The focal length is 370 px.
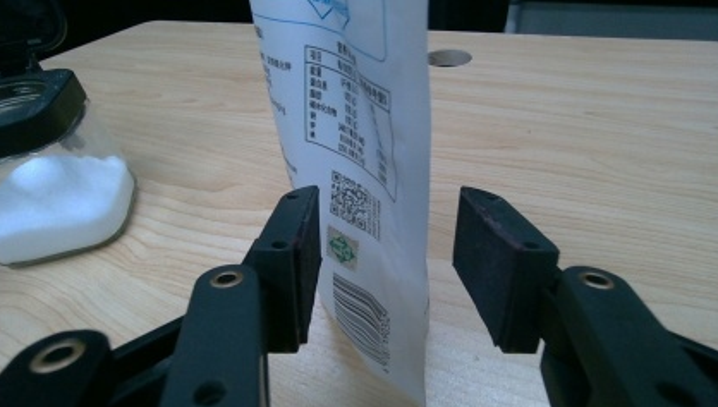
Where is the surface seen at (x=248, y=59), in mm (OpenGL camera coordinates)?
(-131, 171, -441)

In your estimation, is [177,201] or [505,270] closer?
[505,270]

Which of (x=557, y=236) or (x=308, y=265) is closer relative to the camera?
(x=308, y=265)

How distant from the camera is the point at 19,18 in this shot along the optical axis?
0.209 metres

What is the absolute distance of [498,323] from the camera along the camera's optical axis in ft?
0.261

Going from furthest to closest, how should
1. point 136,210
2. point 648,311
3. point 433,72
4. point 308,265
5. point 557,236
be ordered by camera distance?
point 433,72 → point 136,210 → point 557,236 → point 308,265 → point 648,311

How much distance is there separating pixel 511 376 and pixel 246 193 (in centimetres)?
18.1

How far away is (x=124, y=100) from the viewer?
382 millimetres

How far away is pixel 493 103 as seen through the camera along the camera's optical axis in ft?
0.990

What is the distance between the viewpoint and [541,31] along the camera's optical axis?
1.381 m

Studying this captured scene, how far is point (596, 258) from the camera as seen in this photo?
178 mm

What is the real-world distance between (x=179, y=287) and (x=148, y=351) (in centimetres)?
13.5

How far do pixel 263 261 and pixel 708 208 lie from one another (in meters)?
0.236

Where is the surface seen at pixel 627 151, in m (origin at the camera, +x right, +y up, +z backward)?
(0.172, 0.033, -0.238)

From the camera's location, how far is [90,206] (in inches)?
8.15

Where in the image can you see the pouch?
(356, 127)

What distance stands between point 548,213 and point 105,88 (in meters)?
0.462

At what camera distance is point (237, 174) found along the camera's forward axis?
26.0 centimetres

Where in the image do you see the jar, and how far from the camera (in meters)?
(54, 196), 0.202 meters
